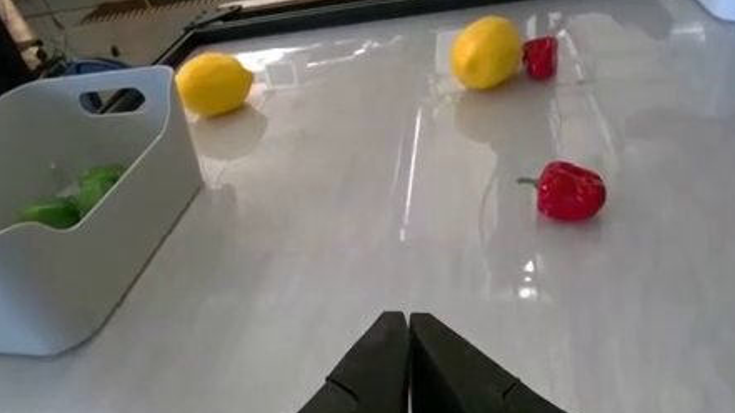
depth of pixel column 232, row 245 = 32.9 centimetres
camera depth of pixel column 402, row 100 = 44.9 centimetres
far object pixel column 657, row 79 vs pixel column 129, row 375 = pixel column 657, row 79
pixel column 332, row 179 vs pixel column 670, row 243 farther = pixel column 332, row 179
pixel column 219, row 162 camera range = 42.0 centimetres
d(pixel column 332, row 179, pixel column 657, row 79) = 24.9 centimetres
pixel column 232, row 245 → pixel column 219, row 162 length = 11.3 centimetres
